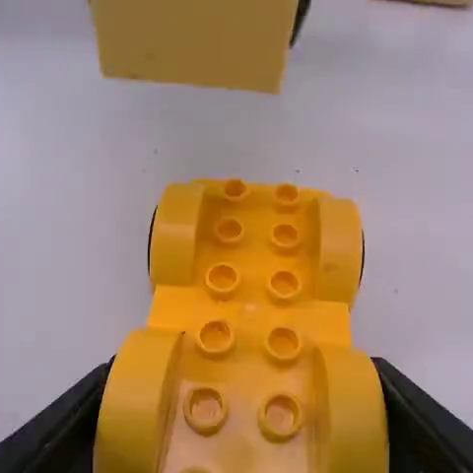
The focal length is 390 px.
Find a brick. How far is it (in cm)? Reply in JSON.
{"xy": [190, 45], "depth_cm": 6.3}
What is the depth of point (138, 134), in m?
0.180
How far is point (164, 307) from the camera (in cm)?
9.5
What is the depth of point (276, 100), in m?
0.213
